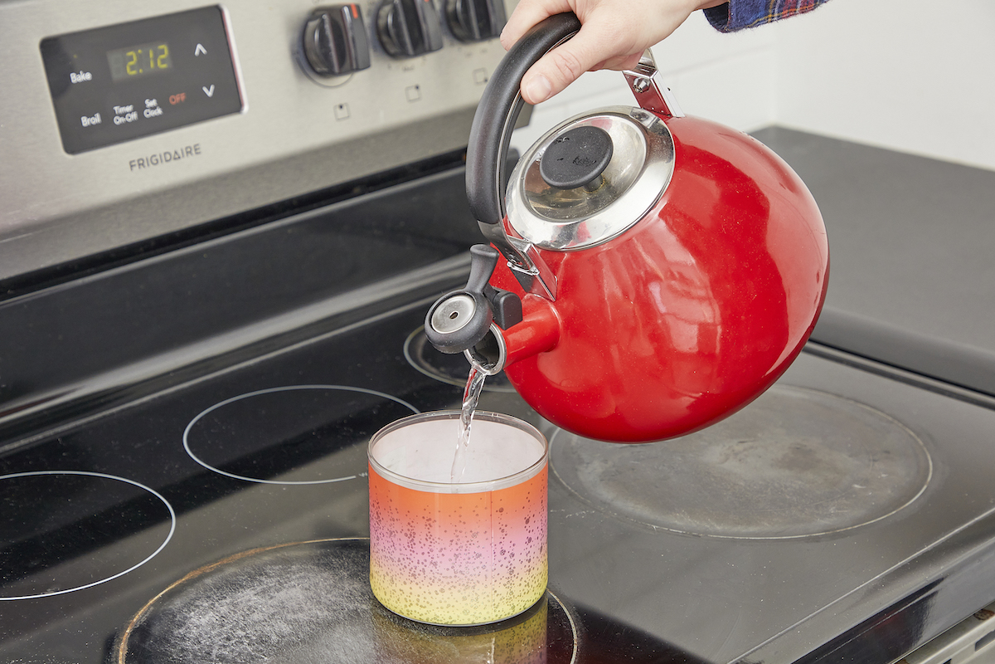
In terms of depth, which comes first from the camera: the gradient speckled glass jar or the burner ring @ [755, 472]?
Answer: The gradient speckled glass jar.
I'm wondering whether the red tea kettle is less wide than 10cm.
Answer: Nope.
What is the direct line distance between the kettle lid @ [589, 178] and the gradient speckled glass jar @ [458, 519]?
Answer: 20.0cm.
Okay, and how long is the kettle lid?
Answer: 10.2cm.
Does a 4.3cm opening suffice to grasp the gradient speckled glass jar across its width?
Answer: Nope.
